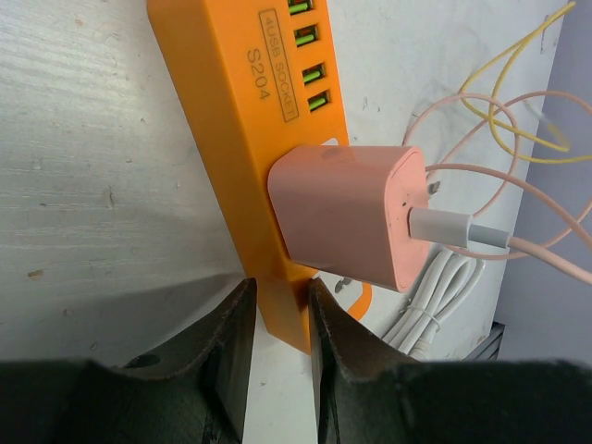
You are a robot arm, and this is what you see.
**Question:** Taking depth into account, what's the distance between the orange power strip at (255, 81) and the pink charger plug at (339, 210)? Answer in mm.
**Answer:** About 47 mm

